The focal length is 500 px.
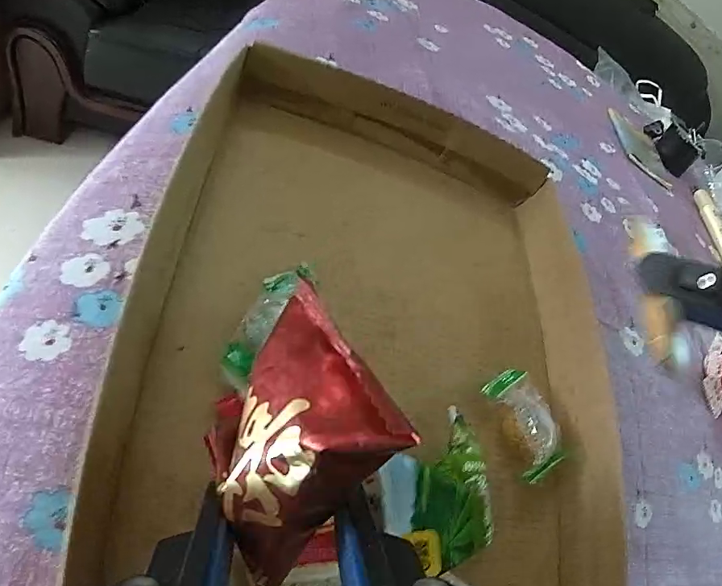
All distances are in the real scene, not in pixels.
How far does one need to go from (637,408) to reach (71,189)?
4.006ft

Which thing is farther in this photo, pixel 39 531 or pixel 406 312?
pixel 406 312

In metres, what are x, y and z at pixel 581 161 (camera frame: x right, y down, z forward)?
(0.207, -0.127, 0.421)

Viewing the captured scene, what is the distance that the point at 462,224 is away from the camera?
27.9 cm

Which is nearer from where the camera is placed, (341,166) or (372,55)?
(341,166)

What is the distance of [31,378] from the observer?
0.463ft

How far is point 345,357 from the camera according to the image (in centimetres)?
9.6

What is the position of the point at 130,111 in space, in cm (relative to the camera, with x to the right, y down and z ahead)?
(-52.0, -45.3, 103.6)

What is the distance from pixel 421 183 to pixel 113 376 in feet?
0.68

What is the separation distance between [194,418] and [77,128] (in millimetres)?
1333

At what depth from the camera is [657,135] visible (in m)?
0.57

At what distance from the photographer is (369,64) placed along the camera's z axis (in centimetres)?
34.9

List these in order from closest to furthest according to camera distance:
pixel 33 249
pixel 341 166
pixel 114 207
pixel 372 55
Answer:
1. pixel 33 249
2. pixel 114 207
3. pixel 341 166
4. pixel 372 55

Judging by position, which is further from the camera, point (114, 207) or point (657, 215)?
point (657, 215)

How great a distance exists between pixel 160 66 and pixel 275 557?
1.08 meters

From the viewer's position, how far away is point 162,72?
939 millimetres

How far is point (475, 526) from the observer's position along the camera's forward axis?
0.15 meters

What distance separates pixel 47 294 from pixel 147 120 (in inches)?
4.70

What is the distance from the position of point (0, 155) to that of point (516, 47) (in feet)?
4.02

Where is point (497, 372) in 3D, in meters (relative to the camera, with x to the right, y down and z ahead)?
(0.066, 0.036, 0.229)

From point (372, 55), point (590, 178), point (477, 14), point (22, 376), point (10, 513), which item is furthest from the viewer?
point (477, 14)

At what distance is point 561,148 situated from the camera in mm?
417

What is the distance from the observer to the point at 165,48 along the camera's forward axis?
0.90 meters
